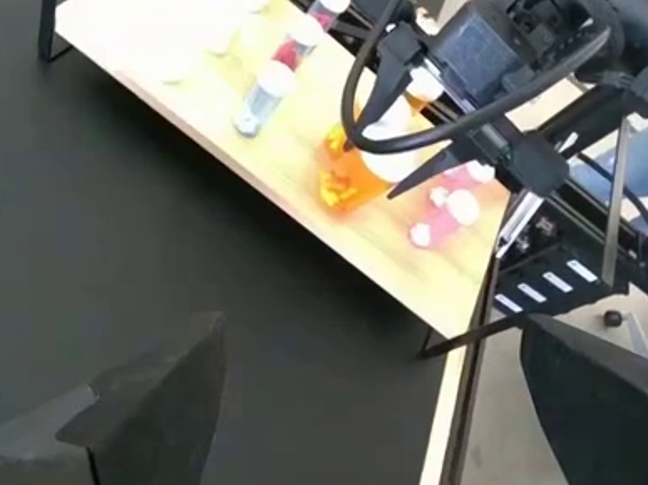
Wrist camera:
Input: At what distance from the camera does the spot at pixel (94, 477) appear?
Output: 2.3 inches
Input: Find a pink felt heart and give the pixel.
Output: No pink felt heart in this image
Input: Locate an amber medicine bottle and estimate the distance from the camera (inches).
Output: (349, 171), 16.4 inches
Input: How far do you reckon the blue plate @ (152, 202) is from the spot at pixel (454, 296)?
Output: No blue plate visible
